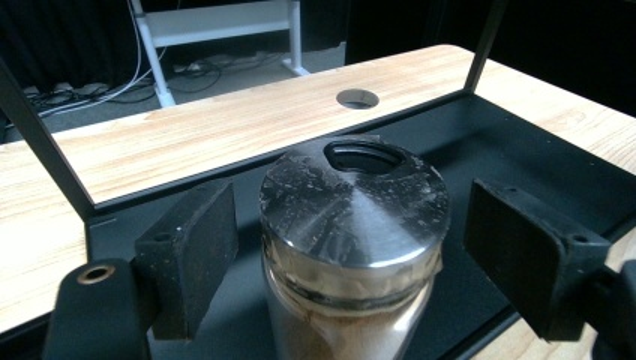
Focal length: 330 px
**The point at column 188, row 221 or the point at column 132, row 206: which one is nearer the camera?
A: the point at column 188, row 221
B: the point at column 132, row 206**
A

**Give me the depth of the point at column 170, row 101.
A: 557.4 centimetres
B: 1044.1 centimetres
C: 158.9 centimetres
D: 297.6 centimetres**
C

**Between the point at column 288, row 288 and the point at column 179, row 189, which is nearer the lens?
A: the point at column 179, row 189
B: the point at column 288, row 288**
B

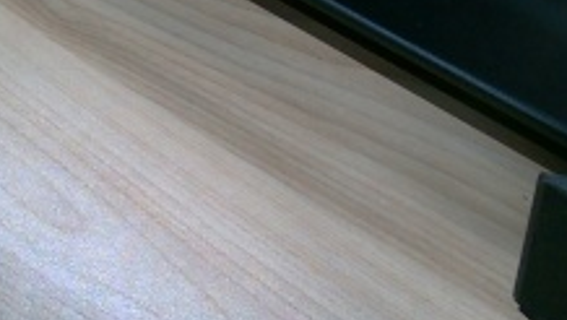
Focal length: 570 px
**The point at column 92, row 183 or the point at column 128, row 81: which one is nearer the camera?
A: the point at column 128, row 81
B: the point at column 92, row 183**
B

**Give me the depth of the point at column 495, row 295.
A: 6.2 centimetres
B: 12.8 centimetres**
B

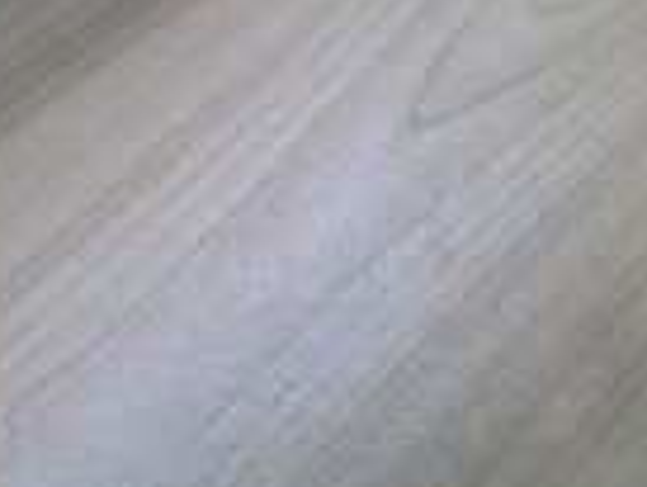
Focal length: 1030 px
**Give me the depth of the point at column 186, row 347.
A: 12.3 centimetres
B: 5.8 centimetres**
A

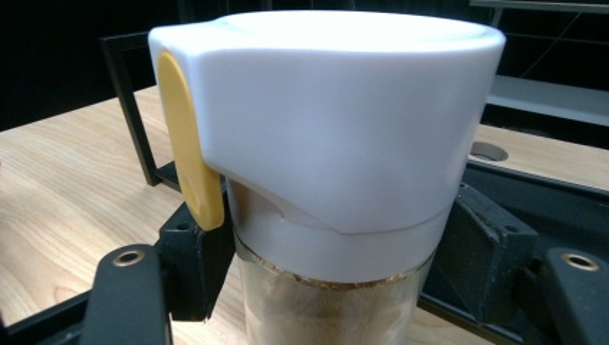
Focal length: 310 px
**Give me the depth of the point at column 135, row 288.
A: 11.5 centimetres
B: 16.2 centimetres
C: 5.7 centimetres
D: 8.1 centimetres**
C

